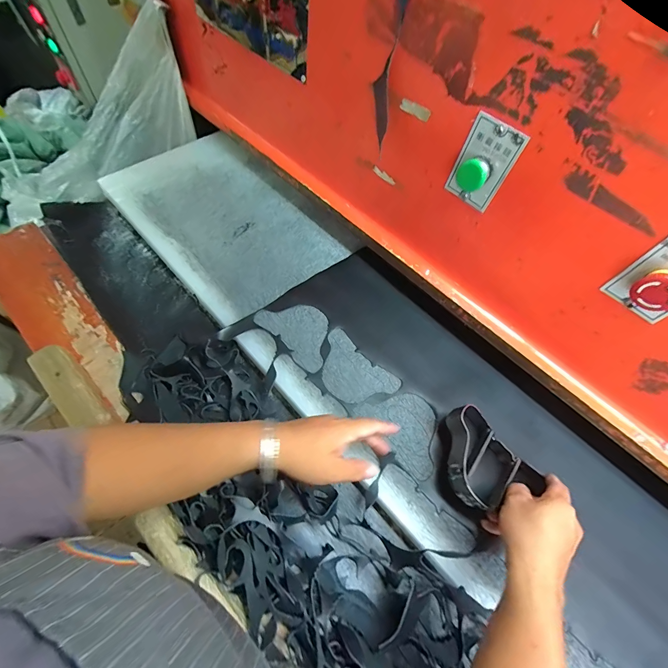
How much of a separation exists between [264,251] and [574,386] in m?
0.526

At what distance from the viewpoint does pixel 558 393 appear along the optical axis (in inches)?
18.10

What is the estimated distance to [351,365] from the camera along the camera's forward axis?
507mm

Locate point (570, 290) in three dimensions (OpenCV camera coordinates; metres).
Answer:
(0.278, -0.050, 0.397)

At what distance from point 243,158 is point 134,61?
0.769ft

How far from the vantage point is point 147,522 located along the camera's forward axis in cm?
34.9

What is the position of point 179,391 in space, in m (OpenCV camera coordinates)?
(-0.229, 0.085, 0.465)

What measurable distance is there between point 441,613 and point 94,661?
15.71 inches

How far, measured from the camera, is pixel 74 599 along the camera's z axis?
0.168 m

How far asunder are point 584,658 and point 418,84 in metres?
0.686

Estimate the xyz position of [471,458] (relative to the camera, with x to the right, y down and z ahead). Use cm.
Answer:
(16.7, 15.4, 39.8)

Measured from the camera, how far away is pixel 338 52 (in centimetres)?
47.4

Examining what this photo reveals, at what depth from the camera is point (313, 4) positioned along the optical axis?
16.65 inches

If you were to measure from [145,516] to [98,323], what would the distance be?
0.307m

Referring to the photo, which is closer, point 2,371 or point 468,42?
point 468,42

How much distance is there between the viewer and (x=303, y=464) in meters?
0.318

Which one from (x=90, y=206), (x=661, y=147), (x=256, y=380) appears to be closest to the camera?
(x=661, y=147)

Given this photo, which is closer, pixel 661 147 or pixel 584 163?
pixel 661 147

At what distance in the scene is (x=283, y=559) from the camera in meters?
0.372

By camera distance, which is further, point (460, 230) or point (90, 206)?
point (90, 206)

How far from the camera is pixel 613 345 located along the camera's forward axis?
15.67 inches

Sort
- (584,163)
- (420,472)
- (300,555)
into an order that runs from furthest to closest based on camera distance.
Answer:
1. (420,472)
2. (300,555)
3. (584,163)

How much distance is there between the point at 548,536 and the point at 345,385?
0.931 ft
